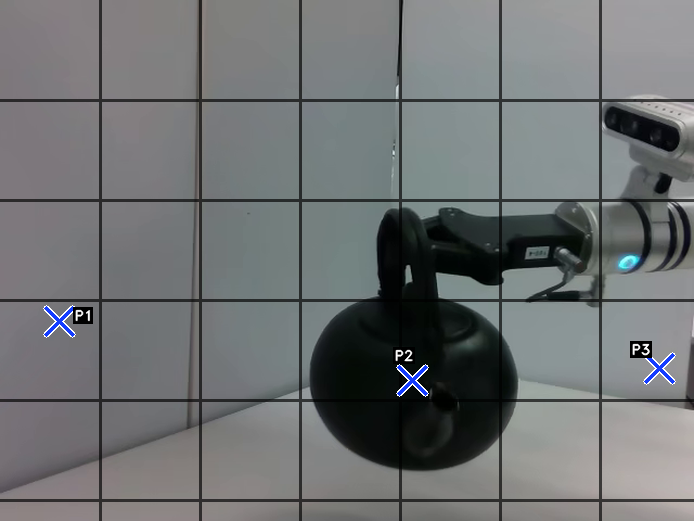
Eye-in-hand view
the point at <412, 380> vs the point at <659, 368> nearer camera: the point at <412, 380>
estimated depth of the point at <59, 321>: 51.7 cm
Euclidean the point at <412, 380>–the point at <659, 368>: 58.4 cm
